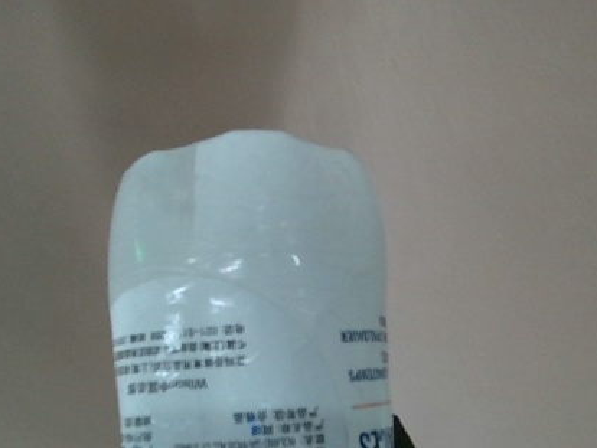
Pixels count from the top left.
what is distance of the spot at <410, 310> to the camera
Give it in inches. 12.3 inches from the camera.
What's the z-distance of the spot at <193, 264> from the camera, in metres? Maybe 0.112 metres.
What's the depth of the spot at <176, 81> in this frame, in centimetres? About 23.2 centimetres from the camera.
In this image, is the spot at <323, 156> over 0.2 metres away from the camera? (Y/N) N
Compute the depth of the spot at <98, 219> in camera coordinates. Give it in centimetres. It's 27.0 centimetres away.
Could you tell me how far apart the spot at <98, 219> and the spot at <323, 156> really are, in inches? They're about 7.0 inches apart.
